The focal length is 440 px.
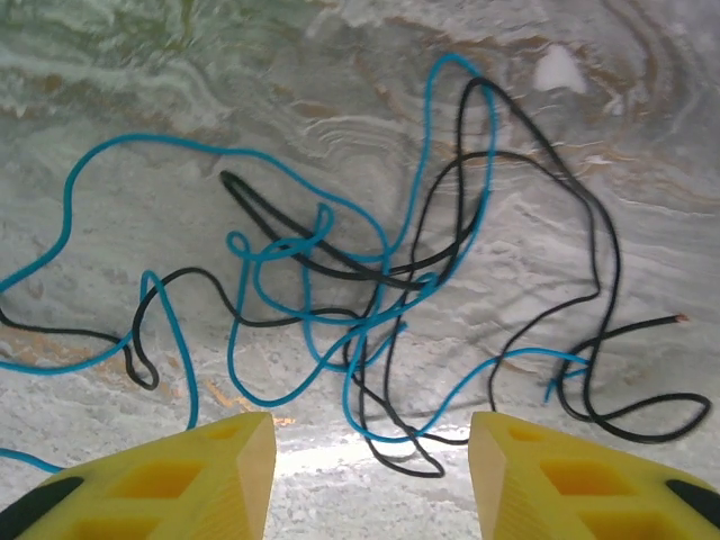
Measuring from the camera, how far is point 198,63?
141 millimetres

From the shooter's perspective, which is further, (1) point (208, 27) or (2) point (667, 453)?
(2) point (667, 453)

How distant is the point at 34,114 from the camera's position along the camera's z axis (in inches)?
5.21

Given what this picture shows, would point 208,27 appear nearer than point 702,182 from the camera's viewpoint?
Yes

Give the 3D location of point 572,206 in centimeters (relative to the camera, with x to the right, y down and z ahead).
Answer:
(8.0, -2.5, 17.0)

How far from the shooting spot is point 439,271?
16.1 centimetres

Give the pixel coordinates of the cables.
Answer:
(377, 271)

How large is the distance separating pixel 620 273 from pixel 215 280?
0.155 meters

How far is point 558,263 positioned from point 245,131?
0.410 ft

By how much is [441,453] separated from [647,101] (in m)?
0.161

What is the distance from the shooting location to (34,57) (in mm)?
131

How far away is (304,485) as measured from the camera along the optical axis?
6.15 inches

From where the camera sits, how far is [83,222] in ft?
0.449

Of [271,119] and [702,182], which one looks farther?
[702,182]

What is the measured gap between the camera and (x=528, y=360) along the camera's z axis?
0.560 ft

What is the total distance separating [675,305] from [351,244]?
0.140 metres

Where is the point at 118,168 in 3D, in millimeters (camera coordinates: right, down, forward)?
(-78, -32, 138)

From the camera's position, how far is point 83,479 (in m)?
0.064
